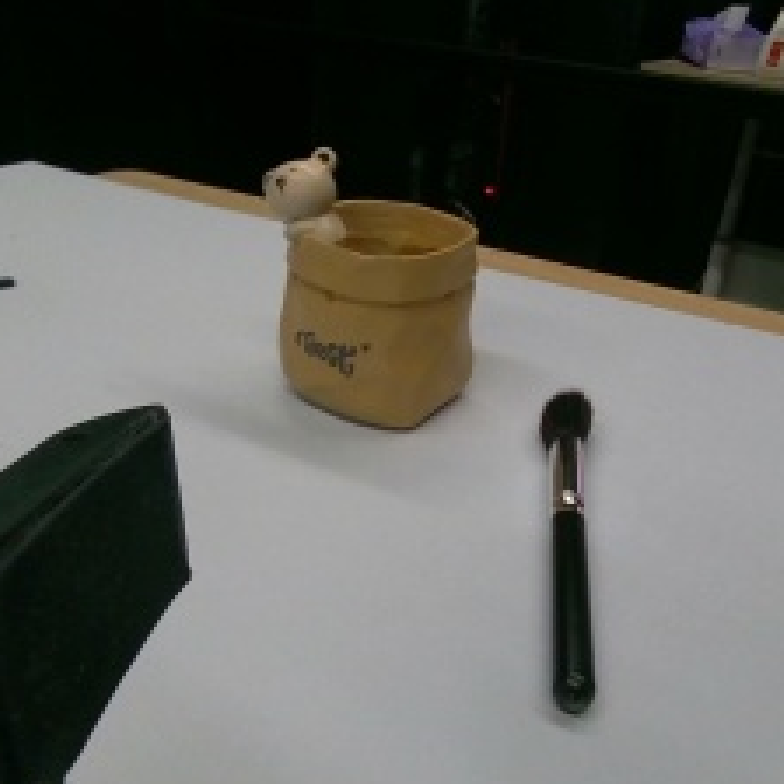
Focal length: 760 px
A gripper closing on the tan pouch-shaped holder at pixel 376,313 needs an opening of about 0.075 metres.
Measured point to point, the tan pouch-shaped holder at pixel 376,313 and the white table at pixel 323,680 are 0.139 metres apart.
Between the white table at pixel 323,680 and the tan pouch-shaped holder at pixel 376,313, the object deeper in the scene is the tan pouch-shaped holder.
